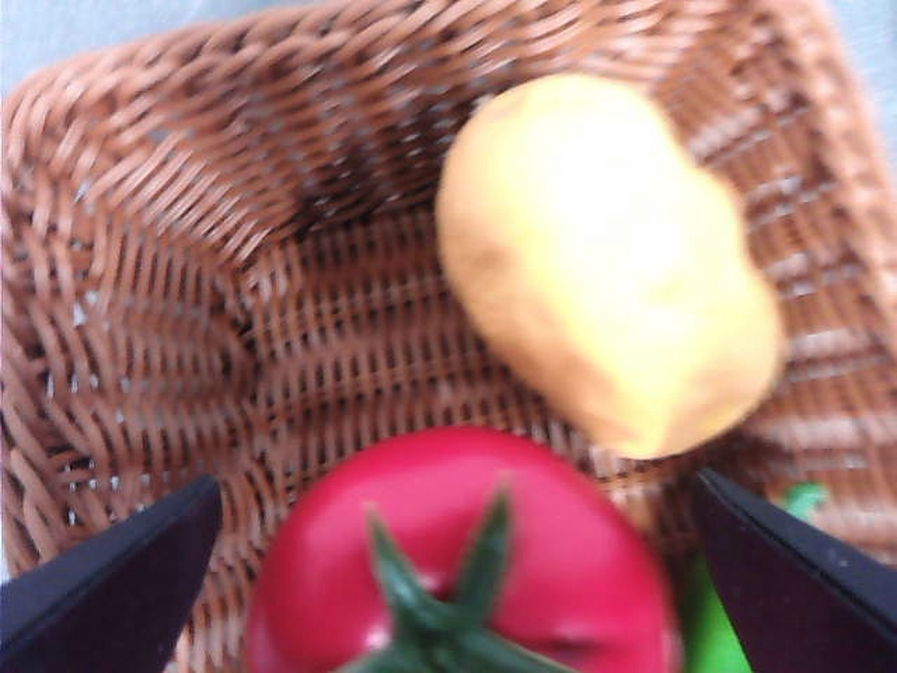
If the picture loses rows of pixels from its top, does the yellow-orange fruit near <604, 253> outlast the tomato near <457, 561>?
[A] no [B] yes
[A]
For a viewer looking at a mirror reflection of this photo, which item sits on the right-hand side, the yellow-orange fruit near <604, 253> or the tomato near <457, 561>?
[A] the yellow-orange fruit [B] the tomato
[B]
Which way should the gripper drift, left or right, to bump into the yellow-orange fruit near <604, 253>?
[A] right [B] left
[A]
